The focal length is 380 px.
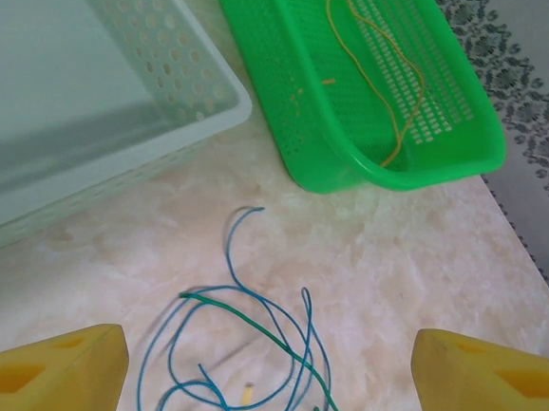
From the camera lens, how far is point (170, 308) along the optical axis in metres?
0.245

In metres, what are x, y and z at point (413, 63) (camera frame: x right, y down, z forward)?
(0.167, -0.171, 0.451)

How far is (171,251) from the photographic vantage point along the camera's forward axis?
26.1cm

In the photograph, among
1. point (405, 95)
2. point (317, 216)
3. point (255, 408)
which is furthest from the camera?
point (405, 95)

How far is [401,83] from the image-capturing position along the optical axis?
18.20 inches

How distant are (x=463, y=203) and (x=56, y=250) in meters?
0.468

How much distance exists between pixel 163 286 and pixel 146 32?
18.2 cm

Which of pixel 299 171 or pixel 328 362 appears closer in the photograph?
pixel 328 362

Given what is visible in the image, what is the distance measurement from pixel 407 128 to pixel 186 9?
310 millimetres

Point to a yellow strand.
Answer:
(397, 132)

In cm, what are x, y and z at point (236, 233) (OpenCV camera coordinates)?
(-3.0, 2.3, 29.5)

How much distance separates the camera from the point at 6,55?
0.818ft

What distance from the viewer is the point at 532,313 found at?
479mm

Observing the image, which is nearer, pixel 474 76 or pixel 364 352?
pixel 364 352

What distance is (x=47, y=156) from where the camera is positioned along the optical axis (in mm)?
239

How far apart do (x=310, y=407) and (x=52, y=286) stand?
0.635ft

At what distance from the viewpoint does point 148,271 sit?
0.810 feet

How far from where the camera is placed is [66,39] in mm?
277

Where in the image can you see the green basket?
[301, 92]
